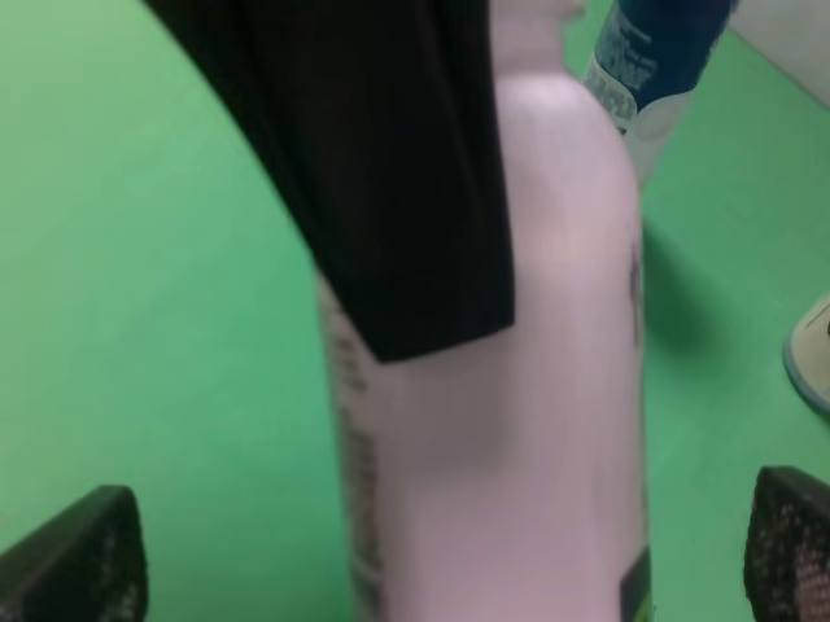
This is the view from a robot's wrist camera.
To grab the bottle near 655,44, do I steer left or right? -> Going by the photo, right.
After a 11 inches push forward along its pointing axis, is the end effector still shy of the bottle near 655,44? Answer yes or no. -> no
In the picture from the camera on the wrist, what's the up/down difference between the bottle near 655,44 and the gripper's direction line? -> Nudge it 2.2 inches up.
